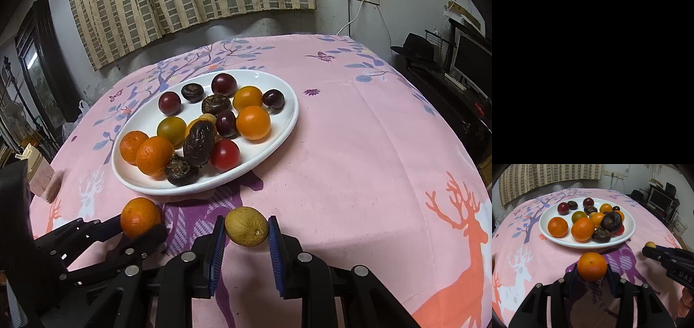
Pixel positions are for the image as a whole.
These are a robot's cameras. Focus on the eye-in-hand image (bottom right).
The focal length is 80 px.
Between pixel 565,268 and the mandarin seen at 592,266, which is nearer the lens?
The mandarin seen at 592,266
For the log: distance between pixel 601,185 and pixel 586,278? No need to be exact.
Approx. 47in
quick q: pixel 563,287 under 6in from the cam? Answer yes or no.
Yes
Quick one: pixel 586,278 or pixel 582,220, which is farther out from the camera?
Pixel 582,220
Which of the two, pixel 601,185 or pixel 548,288, is further from the camera?
Pixel 601,185
